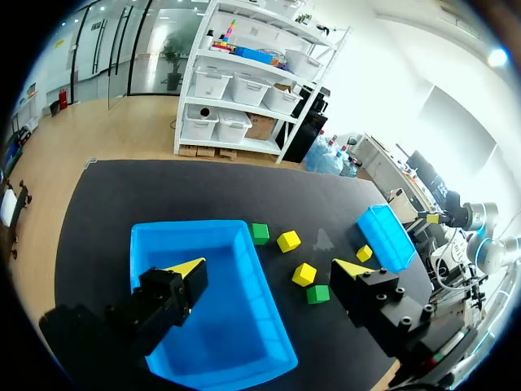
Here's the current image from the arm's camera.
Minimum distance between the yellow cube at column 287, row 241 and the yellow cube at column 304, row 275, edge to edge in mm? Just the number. 36
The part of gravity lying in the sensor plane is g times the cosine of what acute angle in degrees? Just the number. 42
